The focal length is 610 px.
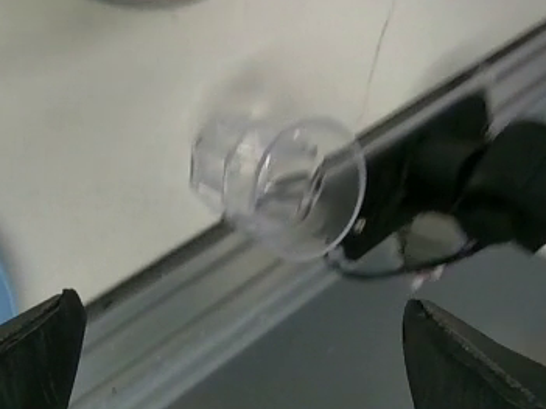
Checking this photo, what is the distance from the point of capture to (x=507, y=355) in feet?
0.34

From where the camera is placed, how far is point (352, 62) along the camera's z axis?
18.47 inches

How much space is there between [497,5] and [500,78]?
0.215 ft

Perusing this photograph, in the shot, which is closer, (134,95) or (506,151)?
(134,95)

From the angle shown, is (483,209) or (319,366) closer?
(483,209)

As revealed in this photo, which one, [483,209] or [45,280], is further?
[483,209]

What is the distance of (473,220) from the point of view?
447 millimetres

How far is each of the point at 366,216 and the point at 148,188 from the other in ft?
0.62

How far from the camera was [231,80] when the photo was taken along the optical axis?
0.41 meters

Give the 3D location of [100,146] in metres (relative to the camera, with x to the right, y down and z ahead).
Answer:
(-0.104, -0.034, 0.366)

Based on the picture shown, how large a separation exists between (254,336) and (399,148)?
0.633 feet

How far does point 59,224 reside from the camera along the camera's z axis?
36.1cm

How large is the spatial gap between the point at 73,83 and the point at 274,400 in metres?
0.29

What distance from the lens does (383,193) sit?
19.76 inches

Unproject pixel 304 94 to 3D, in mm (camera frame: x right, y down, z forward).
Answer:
(22, -80, 448)

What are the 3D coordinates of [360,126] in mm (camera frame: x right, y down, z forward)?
(69, -61, 488)

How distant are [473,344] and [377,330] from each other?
45.5cm

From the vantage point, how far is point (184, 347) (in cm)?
42.9

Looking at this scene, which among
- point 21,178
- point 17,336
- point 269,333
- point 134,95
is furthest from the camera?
point 269,333

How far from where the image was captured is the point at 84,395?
1.282 ft

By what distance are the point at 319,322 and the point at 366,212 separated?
10.0cm

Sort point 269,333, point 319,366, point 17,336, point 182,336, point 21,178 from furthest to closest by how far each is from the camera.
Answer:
point 319,366 → point 269,333 → point 182,336 → point 21,178 → point 17,336

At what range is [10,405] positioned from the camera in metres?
0.10
